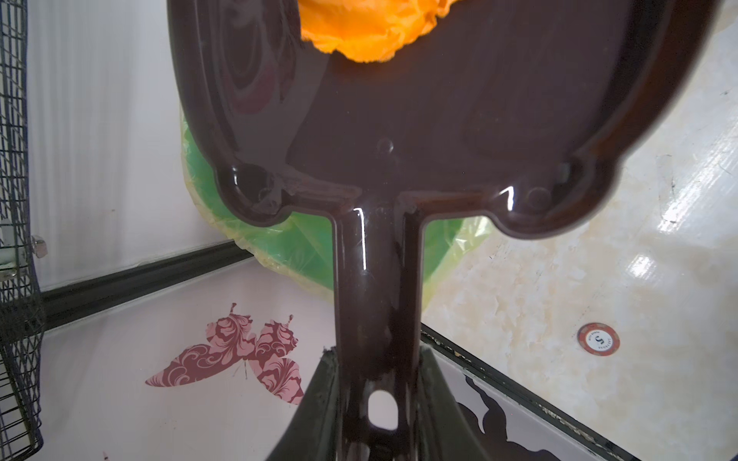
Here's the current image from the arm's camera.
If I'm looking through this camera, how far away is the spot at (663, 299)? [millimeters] approximately 292 millimeters
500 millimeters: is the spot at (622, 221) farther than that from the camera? no
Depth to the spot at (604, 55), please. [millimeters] approximately 71 millimeters
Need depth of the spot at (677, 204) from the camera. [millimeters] approximately 274 millimeters
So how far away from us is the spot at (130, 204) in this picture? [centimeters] approximately 35.1 centimeters
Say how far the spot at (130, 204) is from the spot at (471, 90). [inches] approximately 17.8 inches
